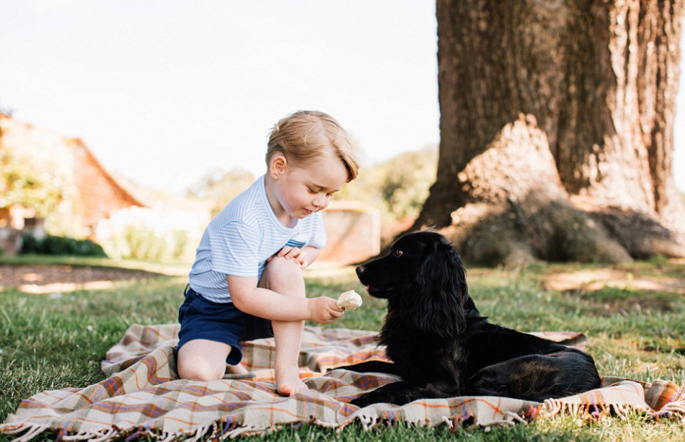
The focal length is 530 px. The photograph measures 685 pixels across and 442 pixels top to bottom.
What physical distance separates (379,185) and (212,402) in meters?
24.1

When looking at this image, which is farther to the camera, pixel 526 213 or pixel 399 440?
pixel 526 213

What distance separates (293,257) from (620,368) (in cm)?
179

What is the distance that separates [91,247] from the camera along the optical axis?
593 inches

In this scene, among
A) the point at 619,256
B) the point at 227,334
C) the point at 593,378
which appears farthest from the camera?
the point at 619,256

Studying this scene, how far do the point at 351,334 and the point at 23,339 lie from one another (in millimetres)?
2002

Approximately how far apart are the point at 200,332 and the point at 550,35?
5877 millimetres

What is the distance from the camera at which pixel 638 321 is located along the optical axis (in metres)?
3.84

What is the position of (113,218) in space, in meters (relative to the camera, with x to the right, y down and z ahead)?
(-7.17, -0.07, 16.66)

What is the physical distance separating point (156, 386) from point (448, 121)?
18.4 feet

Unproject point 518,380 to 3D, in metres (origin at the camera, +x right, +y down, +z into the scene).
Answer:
(0.73, 0.66, 2.21)

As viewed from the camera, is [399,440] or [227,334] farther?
[227,334]

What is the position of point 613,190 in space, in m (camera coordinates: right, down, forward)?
(3.43, -0.38, 6.73)

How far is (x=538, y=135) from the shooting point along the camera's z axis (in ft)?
21.8

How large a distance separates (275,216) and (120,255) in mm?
14469

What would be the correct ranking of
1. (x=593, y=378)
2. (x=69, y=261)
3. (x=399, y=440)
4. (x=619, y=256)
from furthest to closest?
(x=69, y=261) → (x=619, y=256) → (x=593, y=378) → (x=399, y=440)

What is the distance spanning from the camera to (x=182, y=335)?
106 inches

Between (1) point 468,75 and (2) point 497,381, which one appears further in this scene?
(1) point 468,75

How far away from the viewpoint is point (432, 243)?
254 centimetres

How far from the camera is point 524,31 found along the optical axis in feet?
21.2

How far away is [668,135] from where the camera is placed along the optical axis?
7043 mm

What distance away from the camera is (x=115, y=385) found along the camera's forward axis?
2229mm

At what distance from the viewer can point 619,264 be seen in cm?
591
